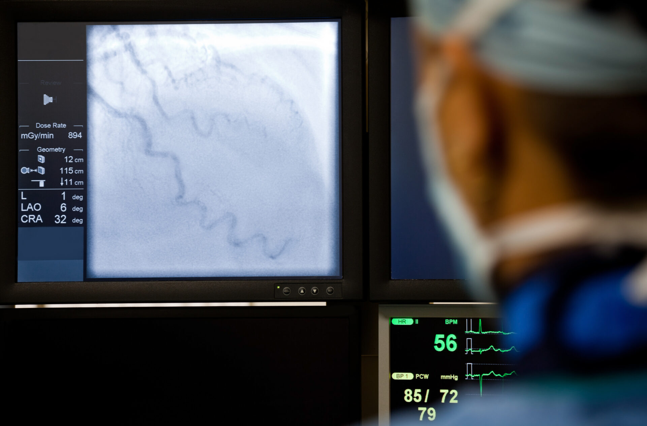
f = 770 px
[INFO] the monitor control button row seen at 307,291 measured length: 8cm
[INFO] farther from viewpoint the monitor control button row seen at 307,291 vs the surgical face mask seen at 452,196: the monitor control button row
